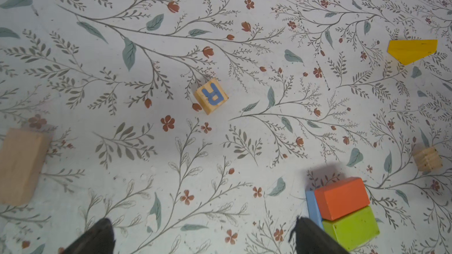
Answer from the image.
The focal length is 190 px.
Prompt: If I poke the left side of the yellow wedge, as seen in the image, does it move closer to the tan block seen at (15, 166)?
Response: no

Prompt: In a depth visualization where nearer surfaces are drawn brighter, which would appear darker, the tan block seen at (15, 166) or the yellow wedge?
Response: the yellow wedge

Prompt: In pixel coordinates, is x of the tan block seen at (15, 166) minus x of the yellow wedge negative or positive?
Response: negative

Prompt: Suppose a check flags an error unless the lime-green block seen at (351, 227) sits left of the gripper from the camera's view. Would the check pass?
Response: no

